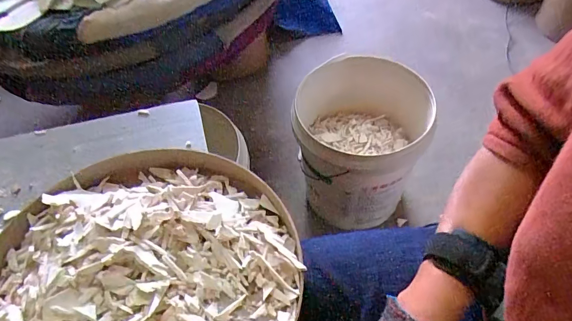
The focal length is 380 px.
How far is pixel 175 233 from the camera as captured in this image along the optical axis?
0.38 meters

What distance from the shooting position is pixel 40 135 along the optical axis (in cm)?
53.3

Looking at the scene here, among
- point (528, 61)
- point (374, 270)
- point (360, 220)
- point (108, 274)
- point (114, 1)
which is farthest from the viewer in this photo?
point (528, 61)

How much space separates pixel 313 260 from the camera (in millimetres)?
439

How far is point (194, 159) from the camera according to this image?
0.46m

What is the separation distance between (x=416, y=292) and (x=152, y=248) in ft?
0.81

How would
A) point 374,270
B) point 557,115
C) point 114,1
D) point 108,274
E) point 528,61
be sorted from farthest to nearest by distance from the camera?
point 528,61 > point 114,1 > point 374,270 > point 108,274 > point 557,115

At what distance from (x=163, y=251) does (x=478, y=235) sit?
0.28 meters

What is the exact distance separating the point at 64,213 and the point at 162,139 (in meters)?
0.17

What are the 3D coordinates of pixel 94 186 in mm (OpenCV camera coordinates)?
(-225, 31, 448)

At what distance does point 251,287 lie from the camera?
0.38 m

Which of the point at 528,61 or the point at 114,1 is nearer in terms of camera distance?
the point at 114,1

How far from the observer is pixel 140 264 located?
36.9cm

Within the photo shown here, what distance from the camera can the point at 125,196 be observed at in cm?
41.7

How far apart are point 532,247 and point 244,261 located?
249mm

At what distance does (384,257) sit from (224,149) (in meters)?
0.55

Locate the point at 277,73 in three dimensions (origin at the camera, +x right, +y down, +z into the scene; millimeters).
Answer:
(-29, -286, 1248)

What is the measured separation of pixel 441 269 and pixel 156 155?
1.095 feet

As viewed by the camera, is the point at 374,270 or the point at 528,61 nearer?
the point at 374,270

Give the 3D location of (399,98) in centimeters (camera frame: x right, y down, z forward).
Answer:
(26.6, -14.6, 89.8)

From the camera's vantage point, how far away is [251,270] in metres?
0.38

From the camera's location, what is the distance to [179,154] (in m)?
0.46

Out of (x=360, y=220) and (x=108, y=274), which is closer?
(x=108, y=274)
